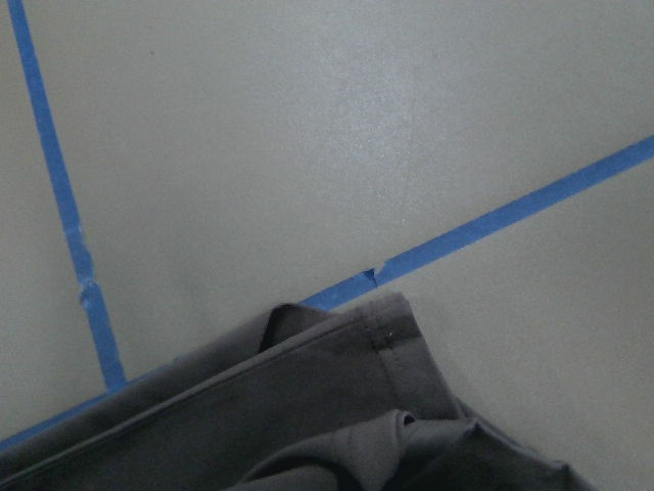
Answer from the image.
Query: Please report the distance between the lens and the point at 608,388.
1) 77.8 centimeters
2) 39.1 centimeters
3) 19.6 centimeters
4) 9.9 centimeters
Result: 3
Query: At what distance from the camera does the point at 181,38 appear?
1) 29.3 centimeters
2) 56.8 centimeters
3) 15.1 centimeters
Result: 1
Query: Report the depth value at the point at 518,105.
1) 44.4 centimeters
2) 24.8 centimeters
Result: 2
Query: How far from the point at 205,213 is the point at 340,168?
1) 11.8 centimeters
2) 7.4 centimeters
Result: 2
Query: What's the as-the-crow-flies distance from the point at 181,38 to the point at 608,388?
1) 29.6 centimeters
2) 16.9 centimeters
3) 51.8 centimeters
Result: 1
Query: Compute the depth of the point at 392,124 in camera coordinates.
1) 47.3 centimeters
2) 88.2 centimeters
3) 13.6 centimeters
4) 25.3 centimeters
Result: 4
Query: Not the pixel distance, the real one: how far is the point at 33,235 from the point at 392,124?
1) 11.4 centimeters
2) 20.2 centimeters
Result: 2
